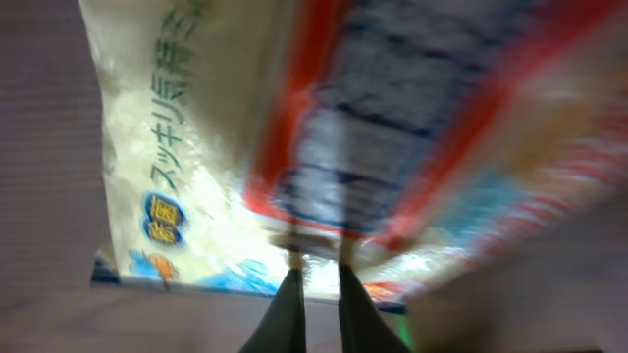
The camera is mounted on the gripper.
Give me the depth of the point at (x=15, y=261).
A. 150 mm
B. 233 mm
A. 150 mm
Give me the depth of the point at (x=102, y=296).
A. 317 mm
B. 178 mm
B. 178 mm
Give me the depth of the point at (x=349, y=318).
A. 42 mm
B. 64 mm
B. 64 mm
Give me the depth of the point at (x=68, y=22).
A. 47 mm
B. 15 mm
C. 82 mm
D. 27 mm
C. 82 mm
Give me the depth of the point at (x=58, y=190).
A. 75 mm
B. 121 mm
B. 121 mm
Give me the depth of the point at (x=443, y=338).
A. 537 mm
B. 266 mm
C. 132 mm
B. 266 mm
